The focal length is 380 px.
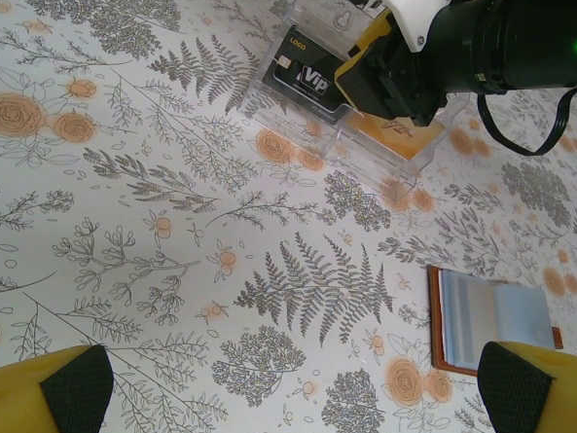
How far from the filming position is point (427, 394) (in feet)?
1.12

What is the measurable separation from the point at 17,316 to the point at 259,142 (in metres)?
0.24

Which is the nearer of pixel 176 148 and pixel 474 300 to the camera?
pixel 176 148

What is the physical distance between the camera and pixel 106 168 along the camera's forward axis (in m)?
0.30

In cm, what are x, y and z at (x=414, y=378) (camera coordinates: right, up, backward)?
(11.5, -14.9, -34.3)

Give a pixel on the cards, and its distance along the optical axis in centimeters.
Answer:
(307, 76), 36.2 centimeters

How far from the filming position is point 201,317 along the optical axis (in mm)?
284

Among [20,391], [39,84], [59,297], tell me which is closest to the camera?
[20,391]

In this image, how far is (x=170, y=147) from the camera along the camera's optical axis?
0.33 metres

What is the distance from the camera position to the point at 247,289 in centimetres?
30.8

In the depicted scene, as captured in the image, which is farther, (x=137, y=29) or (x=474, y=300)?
(x=474, y=300)

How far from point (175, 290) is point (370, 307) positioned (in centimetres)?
17.7

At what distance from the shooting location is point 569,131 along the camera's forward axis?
68.6 cm

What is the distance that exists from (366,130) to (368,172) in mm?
50

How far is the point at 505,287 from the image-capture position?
411 mm

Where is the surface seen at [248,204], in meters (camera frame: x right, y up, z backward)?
(-0.036, 0.010, -0.339)

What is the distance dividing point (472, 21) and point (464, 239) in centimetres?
27.7

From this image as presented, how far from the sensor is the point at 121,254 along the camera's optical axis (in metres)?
0.28

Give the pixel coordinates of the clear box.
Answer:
(380,134)
